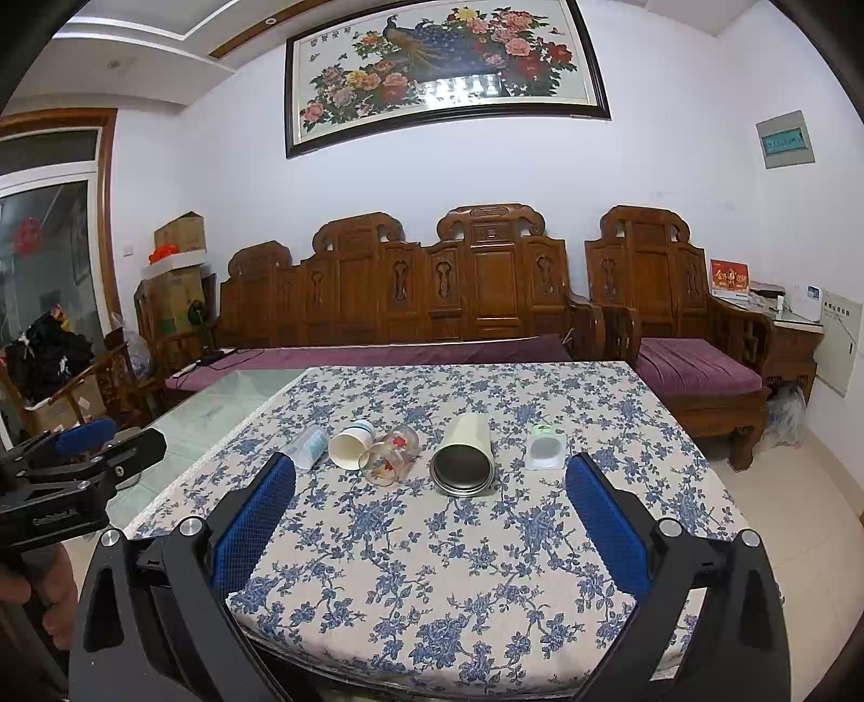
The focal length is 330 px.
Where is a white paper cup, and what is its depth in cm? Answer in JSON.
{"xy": [352, 442], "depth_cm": 53.4}
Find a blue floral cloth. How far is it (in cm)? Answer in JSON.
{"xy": [403, 586], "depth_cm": 32.0}
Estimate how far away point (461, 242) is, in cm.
154.4
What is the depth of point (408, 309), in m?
1.639
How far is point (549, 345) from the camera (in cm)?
136.5
